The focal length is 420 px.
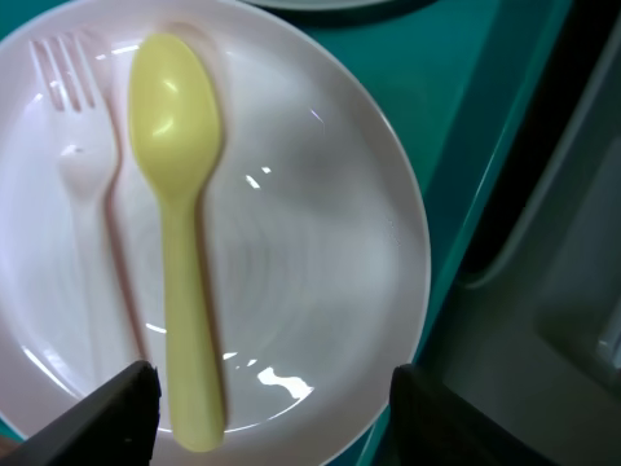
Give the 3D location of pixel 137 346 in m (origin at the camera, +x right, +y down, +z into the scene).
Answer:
(-0.073, 0.048, 0.170)

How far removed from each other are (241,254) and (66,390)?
0.321 ft

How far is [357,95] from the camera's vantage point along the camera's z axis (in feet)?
0.430

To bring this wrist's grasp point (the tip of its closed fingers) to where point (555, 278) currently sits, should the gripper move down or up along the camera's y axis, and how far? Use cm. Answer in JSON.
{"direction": "up", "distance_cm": 2.3}

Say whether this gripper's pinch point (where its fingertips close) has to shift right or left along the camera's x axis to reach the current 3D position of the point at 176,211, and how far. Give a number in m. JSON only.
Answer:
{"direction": "left", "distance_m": 0.041}

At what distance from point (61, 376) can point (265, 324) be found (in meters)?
0.093

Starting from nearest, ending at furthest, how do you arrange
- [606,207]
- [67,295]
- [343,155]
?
[606,207]
[343,155]
[67,295]

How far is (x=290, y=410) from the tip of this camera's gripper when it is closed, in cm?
8.4

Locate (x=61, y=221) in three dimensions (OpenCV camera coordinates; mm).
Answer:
(-101, -4, 161)

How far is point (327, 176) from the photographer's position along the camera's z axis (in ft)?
0.497

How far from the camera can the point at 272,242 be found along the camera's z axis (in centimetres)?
16.0

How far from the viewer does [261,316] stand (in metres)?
0.165

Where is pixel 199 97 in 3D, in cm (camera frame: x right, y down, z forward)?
(-3.9, -4.7, 14.3)

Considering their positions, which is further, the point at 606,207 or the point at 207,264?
the point at 207,264

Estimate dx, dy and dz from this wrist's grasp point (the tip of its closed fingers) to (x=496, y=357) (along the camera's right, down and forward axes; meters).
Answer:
(0.061, 0.001, 0.028)

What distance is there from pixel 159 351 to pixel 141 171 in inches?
2.93

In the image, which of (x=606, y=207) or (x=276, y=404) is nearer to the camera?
(x=606, y=207)

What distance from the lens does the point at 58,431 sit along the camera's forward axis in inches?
2.33

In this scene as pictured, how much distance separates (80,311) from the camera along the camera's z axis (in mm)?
169

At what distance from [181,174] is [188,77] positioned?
0.034 meters

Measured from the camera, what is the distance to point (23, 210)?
0.523 feet

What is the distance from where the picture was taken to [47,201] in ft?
0.523

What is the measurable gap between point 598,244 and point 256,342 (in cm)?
11.7

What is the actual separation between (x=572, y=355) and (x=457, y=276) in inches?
2.24

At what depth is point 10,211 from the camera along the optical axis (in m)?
0.158

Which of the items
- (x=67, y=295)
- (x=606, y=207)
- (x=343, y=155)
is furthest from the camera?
(x=67, y=295)
